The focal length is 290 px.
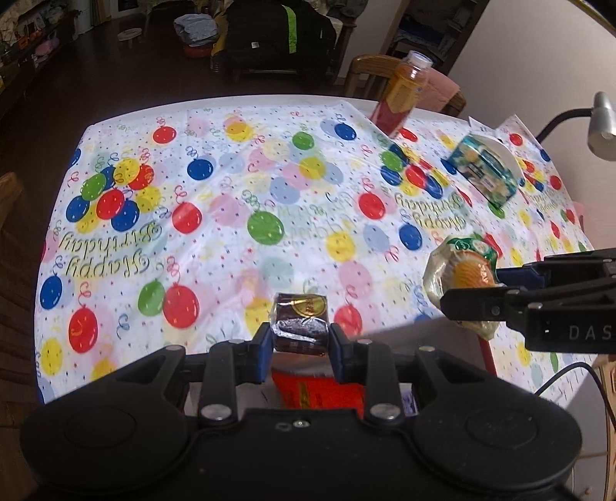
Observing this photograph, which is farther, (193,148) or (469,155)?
(469,155)

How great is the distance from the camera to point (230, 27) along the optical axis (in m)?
1.25

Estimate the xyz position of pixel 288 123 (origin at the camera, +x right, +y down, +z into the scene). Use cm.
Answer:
(-2.5, -24.5, 46.6)

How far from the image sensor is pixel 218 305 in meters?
0.30

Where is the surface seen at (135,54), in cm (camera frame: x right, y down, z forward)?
(-152.7, -189.3, 176.6)

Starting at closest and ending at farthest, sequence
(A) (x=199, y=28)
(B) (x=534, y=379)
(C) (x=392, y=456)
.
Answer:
(C) (x=392, y=456)
(B) (x=534, y=379)
(A) (x=199, y=28)

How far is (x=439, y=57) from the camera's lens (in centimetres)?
222.4

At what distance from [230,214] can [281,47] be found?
1695mm

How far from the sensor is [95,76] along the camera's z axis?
1.55 metres

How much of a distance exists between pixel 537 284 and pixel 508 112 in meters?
1.11

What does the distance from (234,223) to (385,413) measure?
327 millimetres

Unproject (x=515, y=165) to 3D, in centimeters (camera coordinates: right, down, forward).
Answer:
(43.2, -19.5, 43.8)

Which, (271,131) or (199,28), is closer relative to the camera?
(271,131)

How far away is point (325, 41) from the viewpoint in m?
1.42

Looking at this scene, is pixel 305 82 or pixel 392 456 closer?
pixel 392 456

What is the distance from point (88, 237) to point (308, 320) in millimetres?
324

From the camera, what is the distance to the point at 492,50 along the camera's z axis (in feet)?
2.42

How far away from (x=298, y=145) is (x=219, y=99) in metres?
0.20

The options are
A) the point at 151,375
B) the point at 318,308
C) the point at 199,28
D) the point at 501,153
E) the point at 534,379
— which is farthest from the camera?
the point at 199,28

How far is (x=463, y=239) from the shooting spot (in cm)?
16.7

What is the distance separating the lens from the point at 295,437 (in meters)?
0.05

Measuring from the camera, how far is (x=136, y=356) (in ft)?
0.83

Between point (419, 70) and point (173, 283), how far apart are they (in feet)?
1.68
